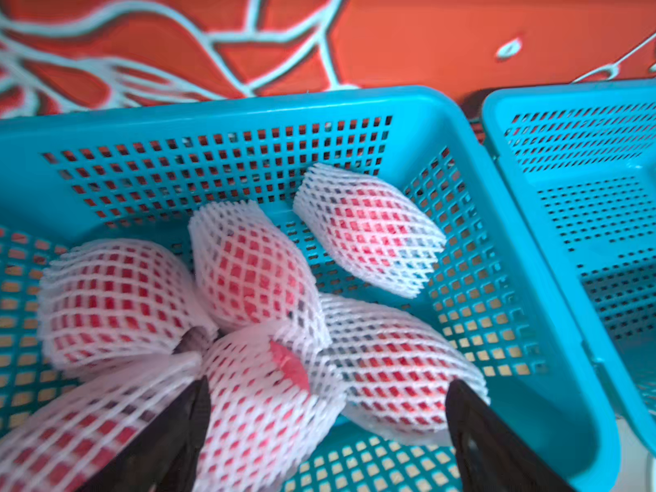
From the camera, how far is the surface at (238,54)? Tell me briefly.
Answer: The z-distance from the camera to the surface at (238,54) is 17.1 cm.
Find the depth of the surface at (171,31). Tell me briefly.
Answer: Relative to the camera, the surface at (171,31) sits at a depth of 15.1 cm.
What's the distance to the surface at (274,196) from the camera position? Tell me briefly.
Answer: The distance from the camera to the surface at (274,196) is 26.5 cm.
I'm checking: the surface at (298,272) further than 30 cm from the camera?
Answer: no
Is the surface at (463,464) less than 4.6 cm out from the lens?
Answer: no
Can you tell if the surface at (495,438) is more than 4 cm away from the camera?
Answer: yes
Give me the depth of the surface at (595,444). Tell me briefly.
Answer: The distance between the lens and the surface at (595,444) is 16.3 cm.
